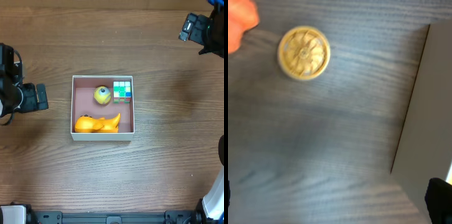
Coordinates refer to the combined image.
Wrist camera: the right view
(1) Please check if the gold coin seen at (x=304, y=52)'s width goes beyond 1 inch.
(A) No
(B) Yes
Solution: B
